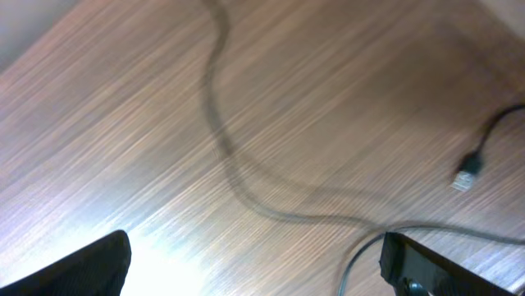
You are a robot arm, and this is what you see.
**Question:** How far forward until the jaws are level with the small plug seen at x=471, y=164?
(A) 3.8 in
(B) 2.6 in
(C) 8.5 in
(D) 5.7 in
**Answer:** D

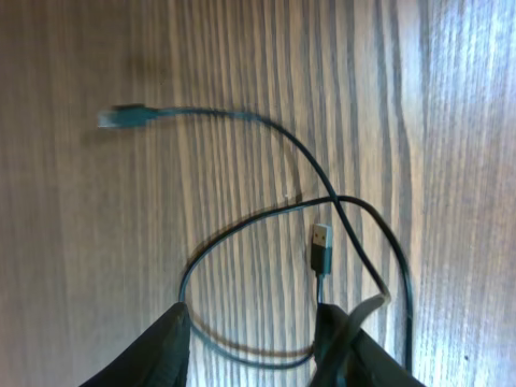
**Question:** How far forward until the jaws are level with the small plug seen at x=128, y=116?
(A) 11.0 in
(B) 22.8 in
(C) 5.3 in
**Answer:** C

